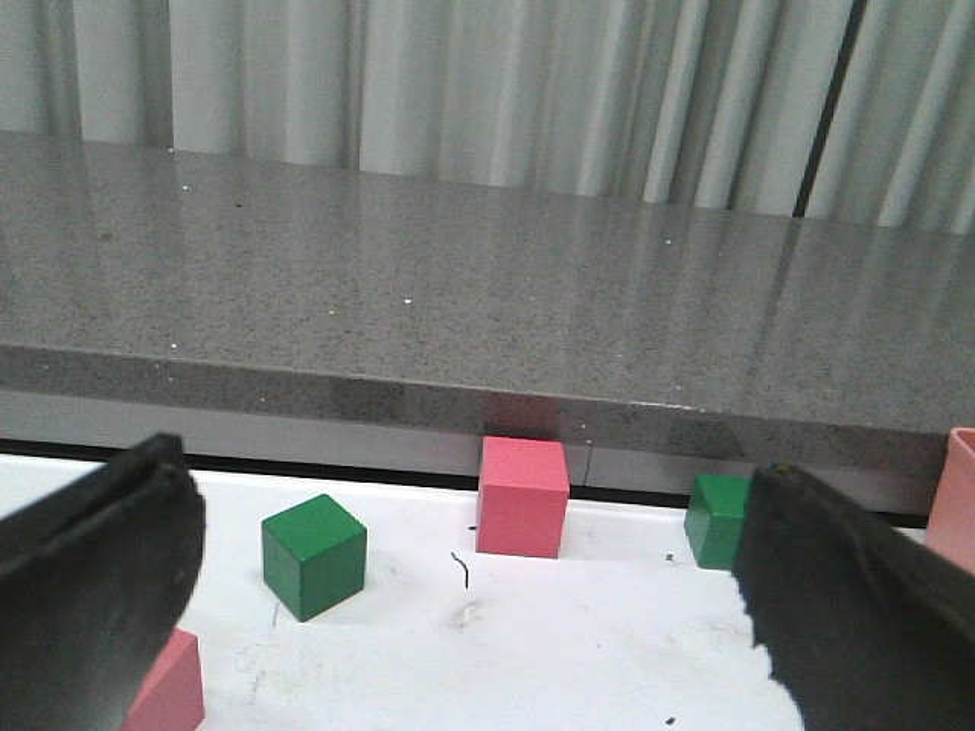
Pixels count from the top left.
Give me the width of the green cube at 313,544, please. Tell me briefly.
Width-wise, the green cube at 313,544 comes in at 7.3 centimetres.

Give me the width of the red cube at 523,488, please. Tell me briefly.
Width-wise, the red cube at 523,488 comes in at 6.1 centimetres.

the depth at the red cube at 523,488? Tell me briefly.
The camera is separated from the red cube at 523,488 by 50.8 centimetres.

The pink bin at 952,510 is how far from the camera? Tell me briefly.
The pink bin at 952,510 lies at roughly 54.6 centimetres from the camera.

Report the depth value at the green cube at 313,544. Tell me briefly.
The camera sees the green cube at 313,544 at a depth of 45.6 centimetres.

